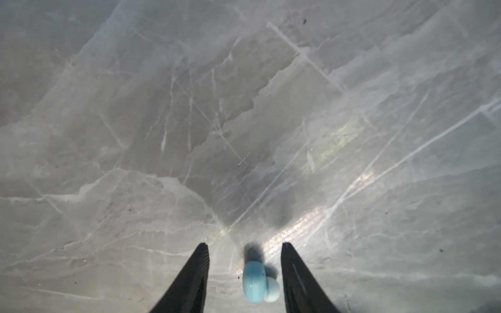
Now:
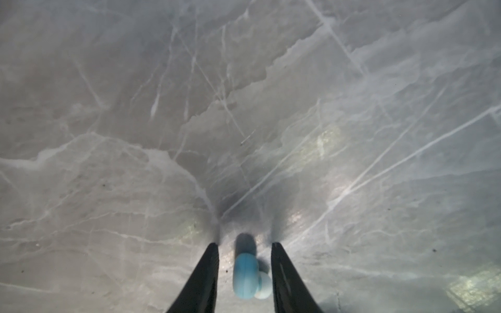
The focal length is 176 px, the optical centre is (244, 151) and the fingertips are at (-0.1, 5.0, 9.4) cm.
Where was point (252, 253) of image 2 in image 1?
[259, 261]
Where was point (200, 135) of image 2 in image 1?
[203, 162]
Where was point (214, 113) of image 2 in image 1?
[213, 142]
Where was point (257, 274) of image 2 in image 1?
[265, 279]
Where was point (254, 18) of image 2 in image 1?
[237, 58]
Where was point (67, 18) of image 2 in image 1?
[91, 82]
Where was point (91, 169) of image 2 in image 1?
[119, 197]
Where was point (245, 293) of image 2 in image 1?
[254, 297]
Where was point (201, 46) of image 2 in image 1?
[195, 88]
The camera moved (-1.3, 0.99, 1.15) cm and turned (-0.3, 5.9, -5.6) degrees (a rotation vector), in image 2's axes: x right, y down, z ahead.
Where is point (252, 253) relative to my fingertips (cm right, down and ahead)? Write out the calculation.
Same point in image 1: (259, 261)
Lens distortion: small
Corrected for the turn = (259, 261) rotated by (0.3, -5.9, 5.6) degrees = (230, 260)
Shift in x = 230 - 252 = -22 px
Pixels from centre = 230 - 244 = -14 px
Depth = (focal length * move right - pixels from centre * move ahead) / shift = (176 * (-1.3) - (-14) * 1.15) / (-22) = (-228.8 - (-16.1)) / (-22) = -212.7 / (-22) = 9.7 cm
Right of the camera ~ 0.4 cm
Down from the camera ~ 5.3 cm
From the fingertips = (right, down, depth) - fingertips = (0.4, 5.3, 9.7) - (-0.1, 5.0, 9.4) = (0.5, 0.3, 0.3) cm
Would closing now pinch that exact spot? yes
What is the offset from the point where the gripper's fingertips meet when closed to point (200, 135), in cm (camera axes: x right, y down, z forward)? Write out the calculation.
Same point in image 1: (203, 162)
Lens distortion: small, but non-square pixels can throw off triangulation
Depth by eye ~ 9.0 cm
Right of the camera = (x - centre x) * depth / focal length = (200 - 244) * 9.0 / 176 = -2.2 cm
Down from the camera = (y - centre y) * depth / focal length = (135 - 151) * 9.0 / 176 = -0.8 cm
From the fingertips = (right, down, depth) - fingertips = (-2.2, -0.8, 9.0) - (-0.1, 5.0, 9.4) = (-2.1, -5.8, -0.4) cm
Would closing now pinch that exact spot? no
